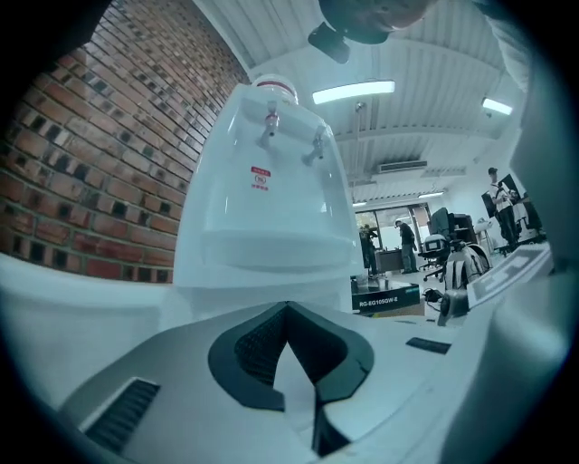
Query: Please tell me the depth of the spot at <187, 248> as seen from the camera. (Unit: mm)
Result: ~110 millimetres
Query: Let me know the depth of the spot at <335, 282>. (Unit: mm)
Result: ~243 millimetres
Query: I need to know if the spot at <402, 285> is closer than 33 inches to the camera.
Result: Yes
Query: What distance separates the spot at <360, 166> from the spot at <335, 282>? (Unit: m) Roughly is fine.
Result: ~4.00 metres
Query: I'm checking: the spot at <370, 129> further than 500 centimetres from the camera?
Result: No
